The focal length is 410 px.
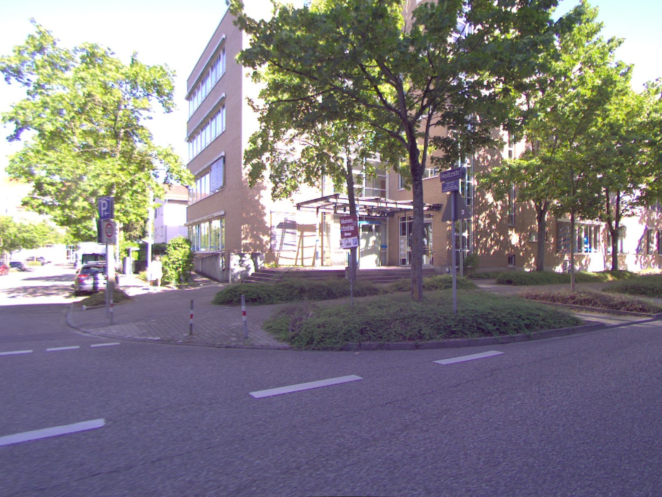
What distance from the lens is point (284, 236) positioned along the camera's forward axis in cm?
2509

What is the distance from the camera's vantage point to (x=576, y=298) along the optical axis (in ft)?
41.0

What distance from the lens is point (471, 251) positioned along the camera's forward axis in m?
24.3

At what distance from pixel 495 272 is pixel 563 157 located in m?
13.1

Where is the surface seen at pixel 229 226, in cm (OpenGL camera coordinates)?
(-629, 130, -2559)

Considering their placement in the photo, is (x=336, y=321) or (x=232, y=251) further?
(x=232, y=251)

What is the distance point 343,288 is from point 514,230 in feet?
56.6

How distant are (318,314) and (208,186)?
974 inches

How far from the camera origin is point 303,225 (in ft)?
84.7

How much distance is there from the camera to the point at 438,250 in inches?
928

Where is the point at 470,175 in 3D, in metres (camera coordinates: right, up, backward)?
(8.53, 4.28, -24.59)

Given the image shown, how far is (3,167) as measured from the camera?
529 inches

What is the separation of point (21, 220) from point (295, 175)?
180 feet

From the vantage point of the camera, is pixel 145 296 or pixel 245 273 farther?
pixel 245 273

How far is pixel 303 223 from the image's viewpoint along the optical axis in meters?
25.9

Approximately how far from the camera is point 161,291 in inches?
666

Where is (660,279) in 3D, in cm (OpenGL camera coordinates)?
(1335, -120, -1595)

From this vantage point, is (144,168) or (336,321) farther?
(144,168)

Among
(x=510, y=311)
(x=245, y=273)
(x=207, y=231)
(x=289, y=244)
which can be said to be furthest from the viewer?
(x=207, y=231)

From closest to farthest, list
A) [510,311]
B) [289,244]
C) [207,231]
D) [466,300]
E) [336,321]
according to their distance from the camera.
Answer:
[336,321]
[510,311]
[466,300]
[289,244]
[207,231]

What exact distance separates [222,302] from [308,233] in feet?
46.1

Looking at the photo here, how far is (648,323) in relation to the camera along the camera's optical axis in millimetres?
9116

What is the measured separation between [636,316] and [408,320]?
21.8 feet
